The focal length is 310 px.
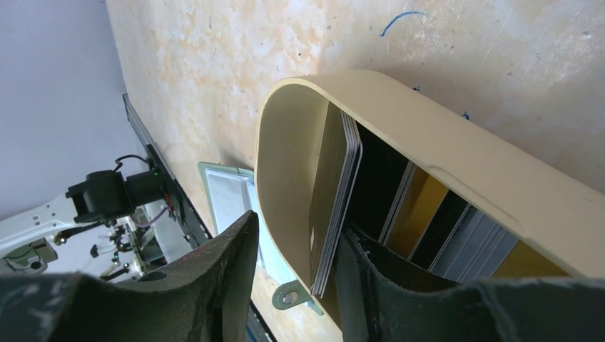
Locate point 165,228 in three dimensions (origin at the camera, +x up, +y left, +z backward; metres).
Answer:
(-0.150, 0.373, -0.837)

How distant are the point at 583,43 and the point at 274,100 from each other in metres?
0.100

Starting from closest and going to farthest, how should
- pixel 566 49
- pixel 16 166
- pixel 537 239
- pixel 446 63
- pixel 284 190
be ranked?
1. pixel 537 239
2. pixel 566 49
3. pixel 446 63
4. pixel 284 190
5. pixel 16 166

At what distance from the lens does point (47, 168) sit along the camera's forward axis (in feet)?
2.505

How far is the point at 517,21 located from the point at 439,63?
1.04 inches

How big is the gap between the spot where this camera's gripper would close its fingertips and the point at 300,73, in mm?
84

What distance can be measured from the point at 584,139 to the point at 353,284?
7.7 centimetres

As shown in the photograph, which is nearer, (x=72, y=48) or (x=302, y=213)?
(x=302, y=213)

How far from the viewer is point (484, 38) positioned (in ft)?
0.322

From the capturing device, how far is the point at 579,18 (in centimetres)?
8.0

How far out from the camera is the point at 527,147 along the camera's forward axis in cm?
9.7

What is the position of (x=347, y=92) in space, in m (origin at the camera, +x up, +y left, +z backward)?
(0.027, -0.015, -0.102)

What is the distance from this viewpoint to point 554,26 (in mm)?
84

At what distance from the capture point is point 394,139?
84 millimetres

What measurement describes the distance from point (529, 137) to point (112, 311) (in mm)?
115

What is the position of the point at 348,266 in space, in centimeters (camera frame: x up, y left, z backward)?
(-3.0, -1.5, -9.8)

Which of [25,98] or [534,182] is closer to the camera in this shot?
[534,182]

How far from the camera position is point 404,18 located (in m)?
0.117

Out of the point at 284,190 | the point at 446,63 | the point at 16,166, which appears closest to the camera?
the point at 446,63

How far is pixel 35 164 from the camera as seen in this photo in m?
0.743

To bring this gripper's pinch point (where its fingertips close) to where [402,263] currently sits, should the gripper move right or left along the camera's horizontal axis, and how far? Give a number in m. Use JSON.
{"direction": "right", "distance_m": 0.031}

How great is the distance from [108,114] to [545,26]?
897mm

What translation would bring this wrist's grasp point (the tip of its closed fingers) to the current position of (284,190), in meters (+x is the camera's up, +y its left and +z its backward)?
(0.011, 0.006, -0.024)

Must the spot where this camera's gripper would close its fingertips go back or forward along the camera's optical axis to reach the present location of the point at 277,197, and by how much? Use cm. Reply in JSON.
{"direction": "forward", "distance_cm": 2.4}

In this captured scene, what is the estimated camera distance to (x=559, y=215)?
69 millimetres

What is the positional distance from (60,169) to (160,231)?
0.317 metres

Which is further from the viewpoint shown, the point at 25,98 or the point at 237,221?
the point at 25,98
